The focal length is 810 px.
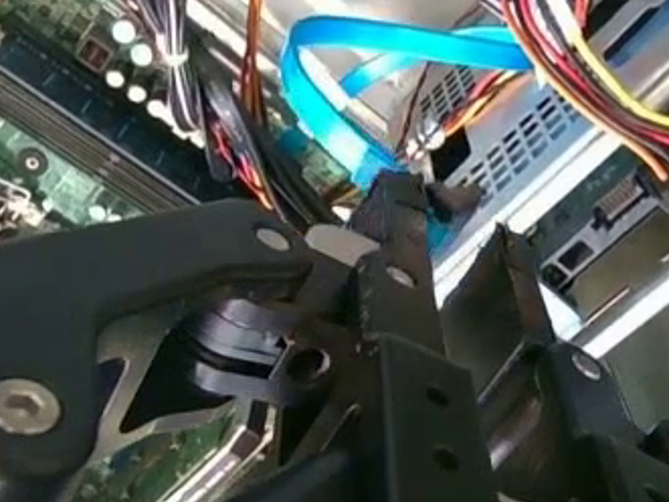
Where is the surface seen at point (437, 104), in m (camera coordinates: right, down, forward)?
(0.035, -0.049, 0.269)

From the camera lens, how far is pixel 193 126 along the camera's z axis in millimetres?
268

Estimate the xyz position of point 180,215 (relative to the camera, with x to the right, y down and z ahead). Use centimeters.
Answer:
(-2.0, -0.5, 10.7)

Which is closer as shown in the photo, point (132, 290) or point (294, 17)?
point (132, 290)

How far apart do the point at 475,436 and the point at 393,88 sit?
254 millimetres

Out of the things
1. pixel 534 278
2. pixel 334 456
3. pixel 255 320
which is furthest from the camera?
pixel 534 278

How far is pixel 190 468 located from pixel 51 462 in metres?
0.269

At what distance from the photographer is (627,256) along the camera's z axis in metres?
0.191

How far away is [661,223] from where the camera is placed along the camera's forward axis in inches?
7.32

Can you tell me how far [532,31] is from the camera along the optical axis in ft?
0.568

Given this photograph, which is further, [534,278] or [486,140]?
[486,140]

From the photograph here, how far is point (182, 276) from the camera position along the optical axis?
0.096 m

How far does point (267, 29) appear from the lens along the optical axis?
31.1 cm

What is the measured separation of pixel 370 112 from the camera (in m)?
0.327

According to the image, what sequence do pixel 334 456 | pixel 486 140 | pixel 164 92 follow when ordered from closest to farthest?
pixel 334 456, pixel 486 140, pixel 164 92

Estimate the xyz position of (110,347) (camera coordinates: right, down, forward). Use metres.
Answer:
(-0.024, 0.010, 0.087)

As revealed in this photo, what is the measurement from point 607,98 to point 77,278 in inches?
4.84

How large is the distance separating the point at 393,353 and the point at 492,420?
3.6 cm

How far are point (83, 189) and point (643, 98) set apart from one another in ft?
0.769

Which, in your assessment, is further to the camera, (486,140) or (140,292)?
(486,140)

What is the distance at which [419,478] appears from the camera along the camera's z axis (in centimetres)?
7.5

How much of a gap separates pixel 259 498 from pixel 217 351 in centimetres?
3.4

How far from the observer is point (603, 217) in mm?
186
